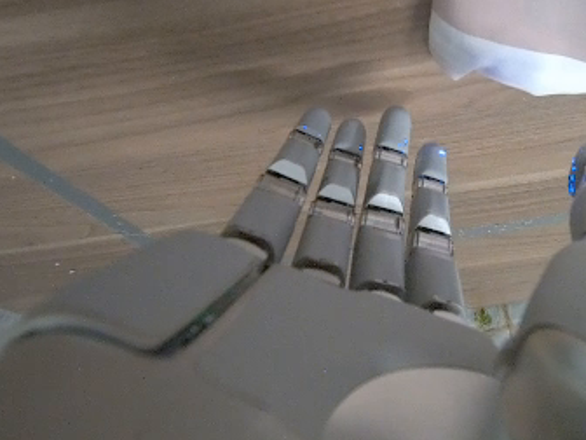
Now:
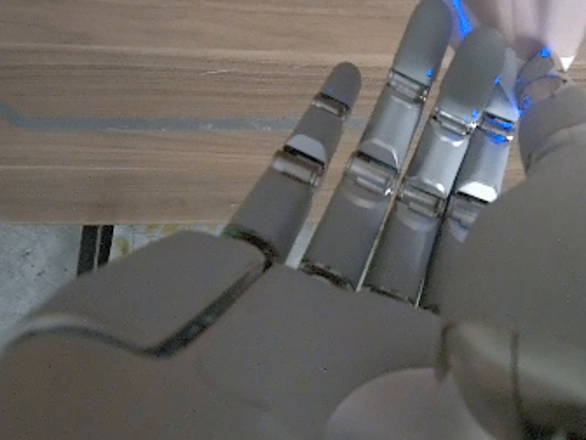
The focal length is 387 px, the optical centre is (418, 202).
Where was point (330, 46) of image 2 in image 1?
[471, 174]
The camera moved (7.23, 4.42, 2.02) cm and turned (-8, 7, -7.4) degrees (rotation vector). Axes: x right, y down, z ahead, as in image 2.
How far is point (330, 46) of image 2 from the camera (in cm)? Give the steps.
In image 1: (471, 174)
Lens distortion: small, but non-square pixels can throw off triangulation
Depth by eye ~ 27.8 cm
